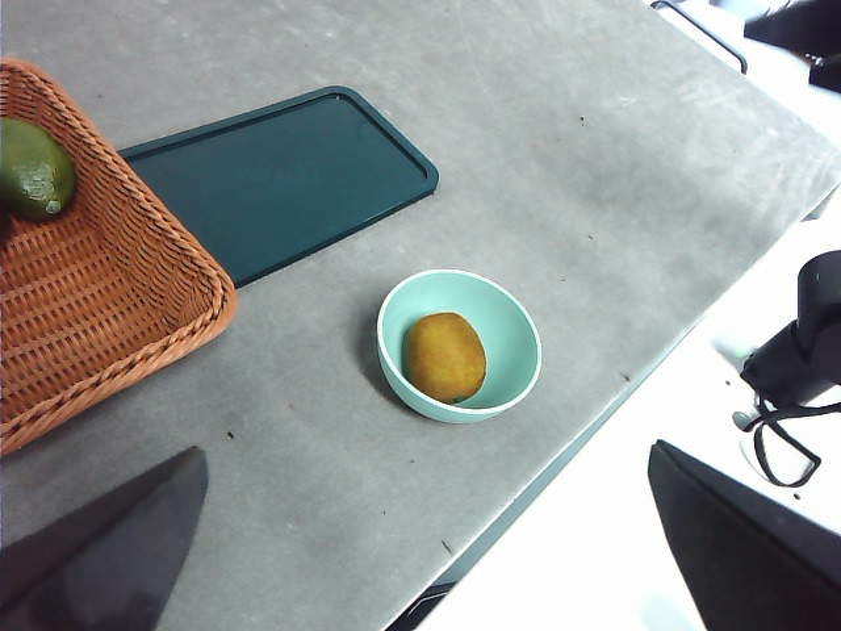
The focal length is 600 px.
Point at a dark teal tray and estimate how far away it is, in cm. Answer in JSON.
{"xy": [279, 180], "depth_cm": 53.2}
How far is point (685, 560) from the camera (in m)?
0.107
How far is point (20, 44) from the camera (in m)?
0.549
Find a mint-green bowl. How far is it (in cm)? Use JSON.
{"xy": [501, 321], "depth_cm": 45.9}
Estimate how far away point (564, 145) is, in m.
0.687
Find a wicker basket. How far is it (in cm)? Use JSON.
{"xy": [112, 289], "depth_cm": 42.0}
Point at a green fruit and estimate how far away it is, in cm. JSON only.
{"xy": [36, 170], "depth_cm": 40.2}
